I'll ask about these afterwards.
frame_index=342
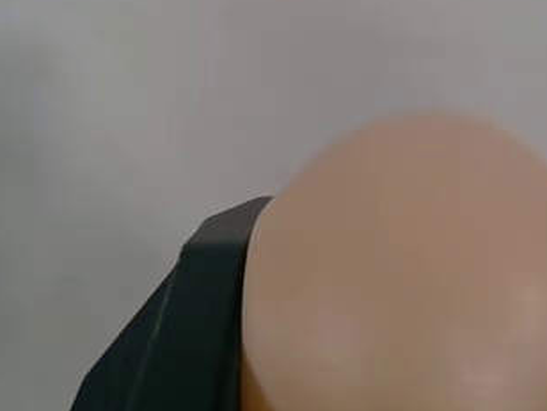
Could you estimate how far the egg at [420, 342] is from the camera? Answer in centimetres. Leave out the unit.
6.0
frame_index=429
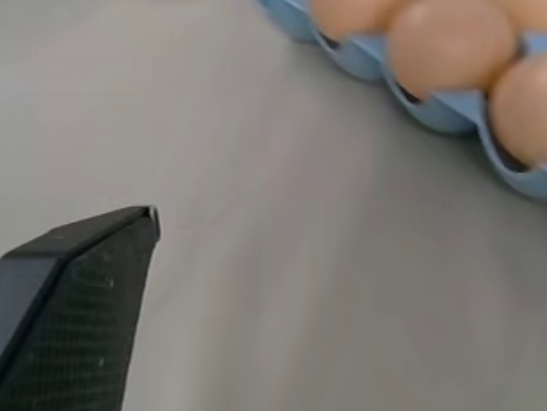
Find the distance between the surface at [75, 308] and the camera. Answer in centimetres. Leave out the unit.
7.8
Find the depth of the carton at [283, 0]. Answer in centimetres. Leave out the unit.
31.8
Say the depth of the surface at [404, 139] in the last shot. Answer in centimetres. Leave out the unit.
27.3
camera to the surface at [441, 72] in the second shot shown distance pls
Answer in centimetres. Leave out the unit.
24.2
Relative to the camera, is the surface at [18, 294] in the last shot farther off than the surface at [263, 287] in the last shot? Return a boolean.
false
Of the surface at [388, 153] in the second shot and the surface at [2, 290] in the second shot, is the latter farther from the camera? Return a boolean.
false
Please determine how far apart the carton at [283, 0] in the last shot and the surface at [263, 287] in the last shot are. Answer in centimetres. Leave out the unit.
15.1
